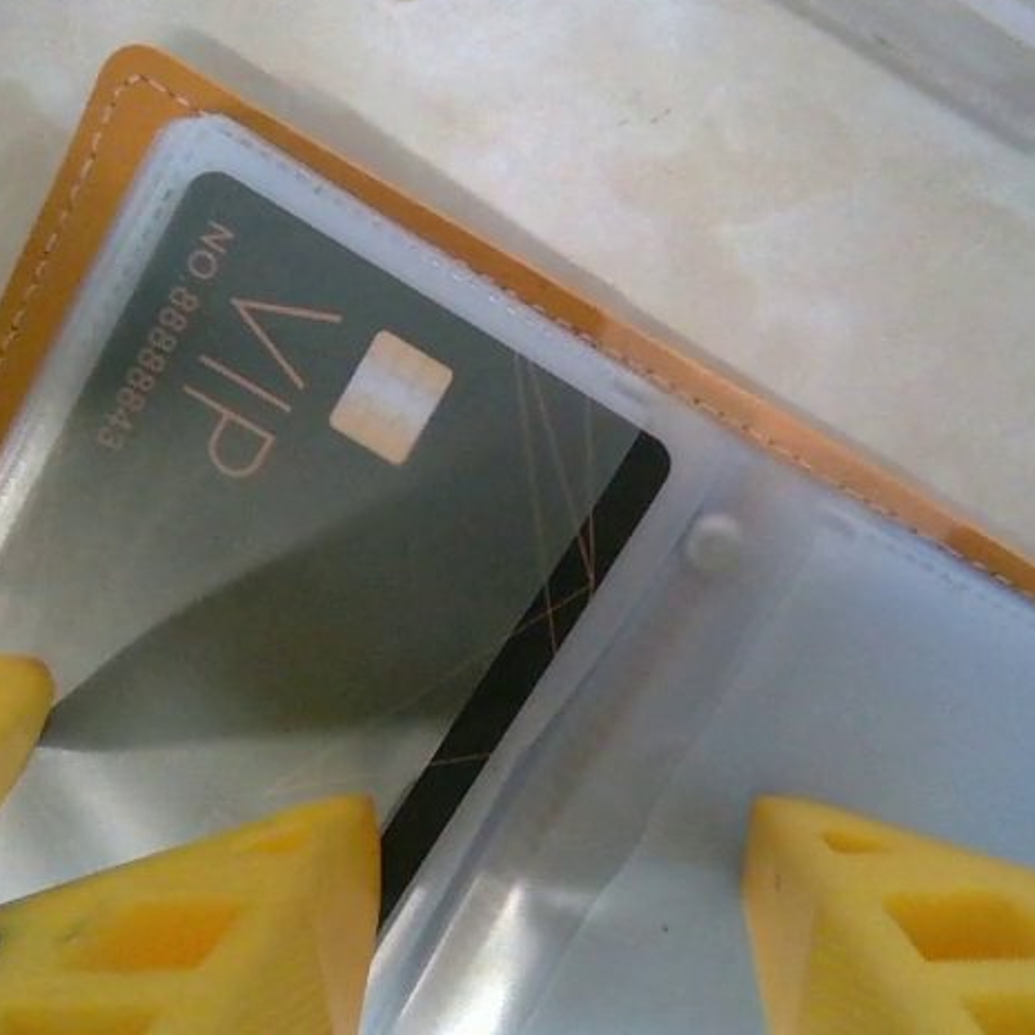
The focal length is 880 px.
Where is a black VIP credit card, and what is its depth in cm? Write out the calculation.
Pixel: (317, 528)
Endpoints: (102, 859), (442, 308)
Apparent size = sqrt((442 - 102)^2 + (859 - 308)^2) = 647 px
Real size ≈ 6.9 cm
Depth = focal length * real size / apparent size = 880 * 6.9 / 647 = 9.4 cm
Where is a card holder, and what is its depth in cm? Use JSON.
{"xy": [800, 628], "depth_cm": 9.0}
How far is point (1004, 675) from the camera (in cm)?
9.3
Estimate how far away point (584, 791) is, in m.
0.091
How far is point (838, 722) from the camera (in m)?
0.091
